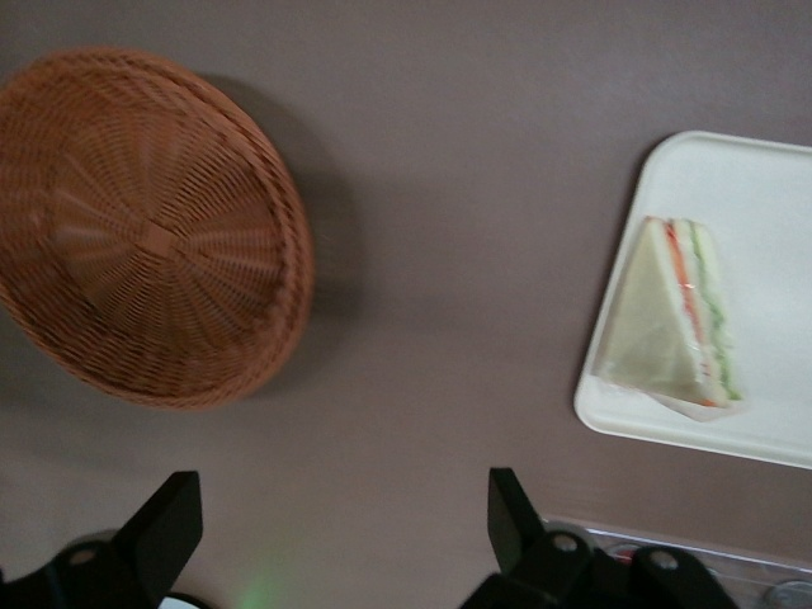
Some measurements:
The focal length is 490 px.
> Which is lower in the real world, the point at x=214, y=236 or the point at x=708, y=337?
point at x=214, y=236
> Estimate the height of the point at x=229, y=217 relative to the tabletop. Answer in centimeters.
1.6
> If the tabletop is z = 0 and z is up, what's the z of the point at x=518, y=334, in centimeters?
0.0
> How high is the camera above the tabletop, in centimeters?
41.6
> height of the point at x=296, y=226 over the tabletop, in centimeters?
5.9
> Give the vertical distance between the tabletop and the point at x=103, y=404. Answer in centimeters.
0.0
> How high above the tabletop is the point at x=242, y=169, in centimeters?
1.7
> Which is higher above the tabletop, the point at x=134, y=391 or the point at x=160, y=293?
point at x=134, y=391
